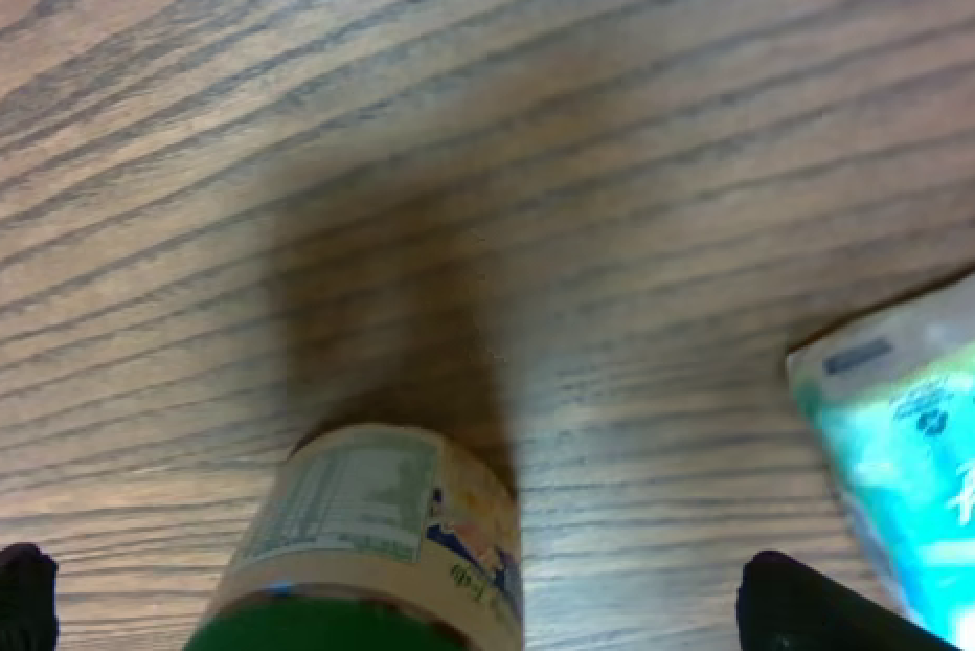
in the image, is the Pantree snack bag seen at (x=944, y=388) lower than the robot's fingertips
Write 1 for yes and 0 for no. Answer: 0
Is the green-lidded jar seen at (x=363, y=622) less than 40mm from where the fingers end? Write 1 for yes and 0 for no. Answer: 1
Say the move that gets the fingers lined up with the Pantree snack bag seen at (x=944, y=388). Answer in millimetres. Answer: 100mm to the right / 9mm up
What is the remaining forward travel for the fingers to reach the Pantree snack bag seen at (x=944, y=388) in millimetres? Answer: about 40mm
